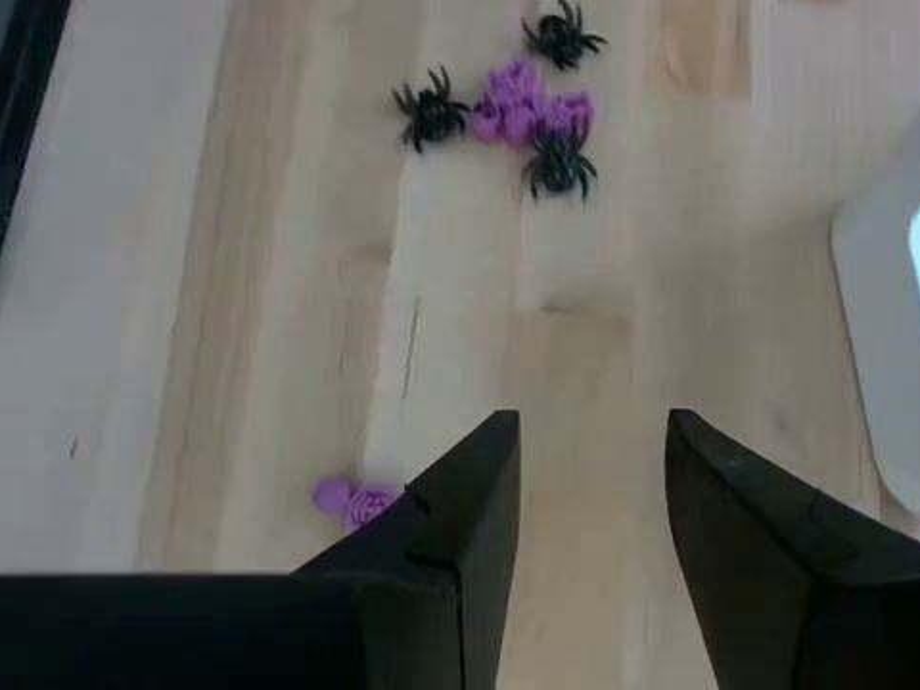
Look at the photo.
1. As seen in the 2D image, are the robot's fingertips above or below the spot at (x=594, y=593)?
above
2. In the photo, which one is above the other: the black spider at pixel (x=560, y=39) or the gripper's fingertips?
the black spider at pixel (x=560, y=39)
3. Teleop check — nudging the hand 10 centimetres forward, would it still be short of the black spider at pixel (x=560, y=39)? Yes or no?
yes
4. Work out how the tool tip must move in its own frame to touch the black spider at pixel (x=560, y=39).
0.5 centimetres to the left, 8.1 centimetres up, 17.6 centimetres forward
